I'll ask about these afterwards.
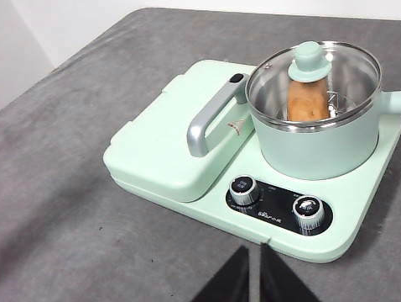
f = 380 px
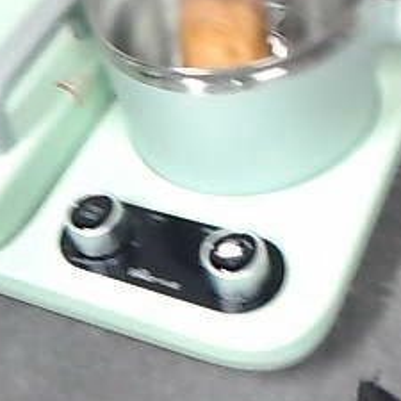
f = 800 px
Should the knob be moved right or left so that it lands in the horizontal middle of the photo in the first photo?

Left

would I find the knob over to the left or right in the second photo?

Left

